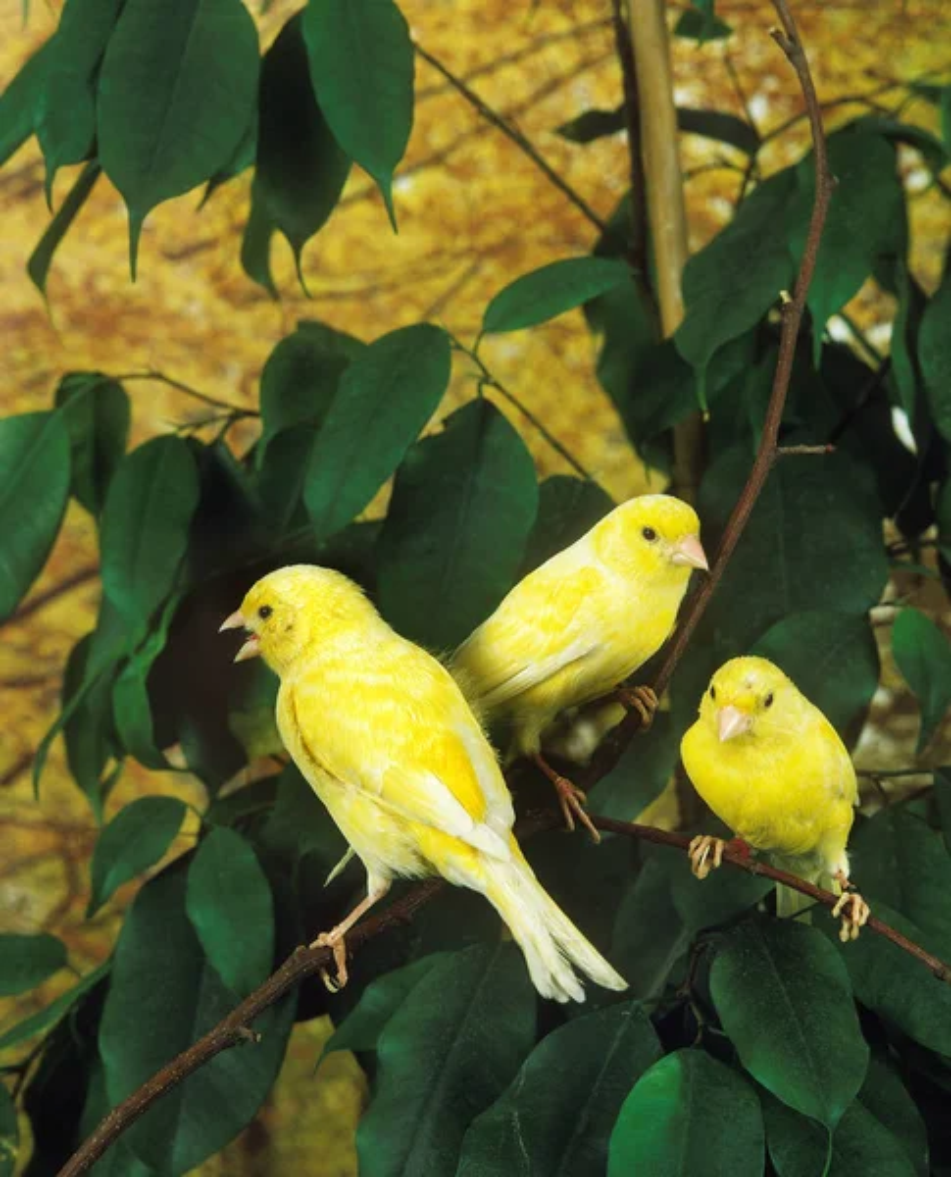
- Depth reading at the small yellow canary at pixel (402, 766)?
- Looks like 484 mm.
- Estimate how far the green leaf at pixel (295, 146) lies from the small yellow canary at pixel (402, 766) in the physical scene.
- My estimate is 270 mm.
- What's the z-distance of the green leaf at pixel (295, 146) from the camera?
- Close to 688 mm.
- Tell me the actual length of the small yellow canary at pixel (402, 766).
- About 113 mm, I think.
